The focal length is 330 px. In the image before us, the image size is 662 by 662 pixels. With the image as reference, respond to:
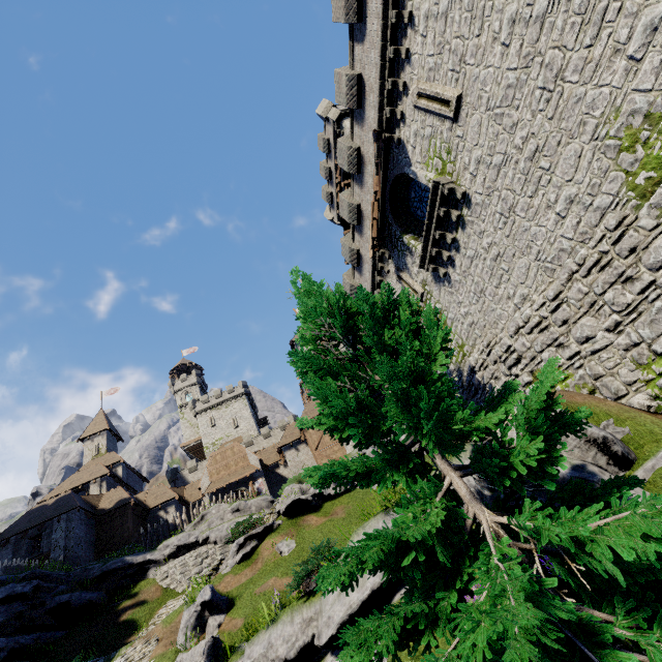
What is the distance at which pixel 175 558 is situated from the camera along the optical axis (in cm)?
2406

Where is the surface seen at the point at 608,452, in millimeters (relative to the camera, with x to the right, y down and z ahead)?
(5651, 2473, 6734)

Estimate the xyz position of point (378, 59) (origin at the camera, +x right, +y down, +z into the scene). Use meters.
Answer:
(1.92, -11.07, 13.50)

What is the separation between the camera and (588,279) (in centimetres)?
913

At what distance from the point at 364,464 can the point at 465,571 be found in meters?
1.56

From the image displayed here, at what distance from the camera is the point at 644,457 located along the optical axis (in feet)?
21.9

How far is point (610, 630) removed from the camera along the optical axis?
2.66 m

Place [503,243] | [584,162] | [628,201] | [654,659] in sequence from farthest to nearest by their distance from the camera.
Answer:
[503,243]
[584,162]
[628,201]
[654,659]

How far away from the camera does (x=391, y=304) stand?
209 inches

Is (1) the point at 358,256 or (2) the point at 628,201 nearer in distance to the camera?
(2) the point at 628,201

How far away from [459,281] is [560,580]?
11053mm

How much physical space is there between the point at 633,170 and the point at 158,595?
31194 mm

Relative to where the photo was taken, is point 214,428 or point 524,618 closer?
point 524,618

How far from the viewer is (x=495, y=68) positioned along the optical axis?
9680mm

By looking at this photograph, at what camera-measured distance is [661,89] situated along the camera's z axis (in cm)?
677

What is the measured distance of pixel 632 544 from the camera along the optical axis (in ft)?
8.34

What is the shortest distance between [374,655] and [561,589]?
3855 mm

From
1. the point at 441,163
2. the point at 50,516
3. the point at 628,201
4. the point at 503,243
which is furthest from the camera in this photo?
the point at 50,516

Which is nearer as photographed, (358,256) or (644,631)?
(644,631)

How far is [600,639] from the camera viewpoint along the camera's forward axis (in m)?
2.57

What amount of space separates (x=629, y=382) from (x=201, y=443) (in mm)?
66445

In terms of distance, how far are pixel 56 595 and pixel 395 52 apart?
108 ft

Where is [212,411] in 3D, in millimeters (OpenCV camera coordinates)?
(-23146, 15667, 64688)
